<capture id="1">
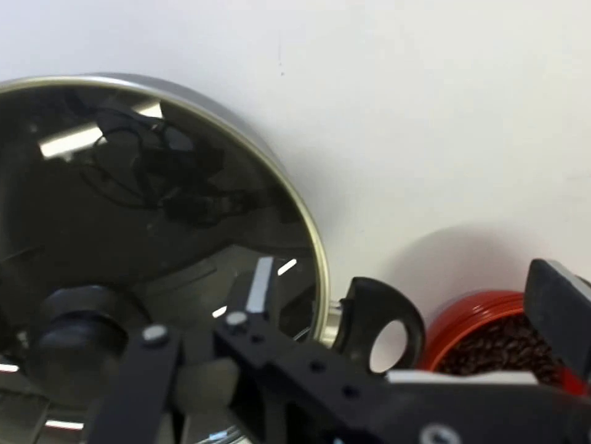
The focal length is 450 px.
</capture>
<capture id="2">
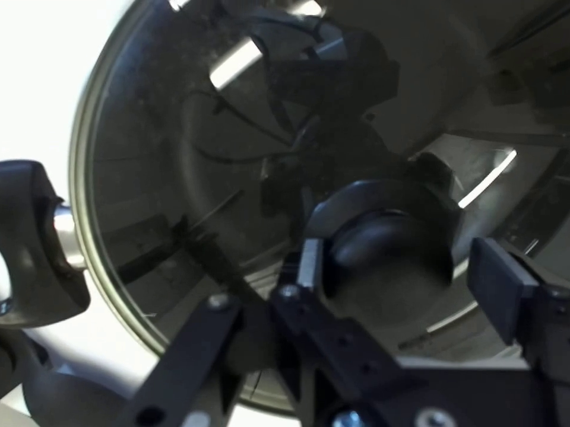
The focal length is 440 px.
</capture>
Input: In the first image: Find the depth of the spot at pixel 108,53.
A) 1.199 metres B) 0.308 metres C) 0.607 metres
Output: B
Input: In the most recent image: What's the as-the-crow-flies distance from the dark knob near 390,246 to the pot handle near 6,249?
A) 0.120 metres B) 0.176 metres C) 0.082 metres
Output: B
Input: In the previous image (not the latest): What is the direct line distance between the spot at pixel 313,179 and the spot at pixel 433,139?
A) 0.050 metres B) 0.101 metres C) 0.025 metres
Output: B
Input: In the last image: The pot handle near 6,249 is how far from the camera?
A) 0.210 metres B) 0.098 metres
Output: A
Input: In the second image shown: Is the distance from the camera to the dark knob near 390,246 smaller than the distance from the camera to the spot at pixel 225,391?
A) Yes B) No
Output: B
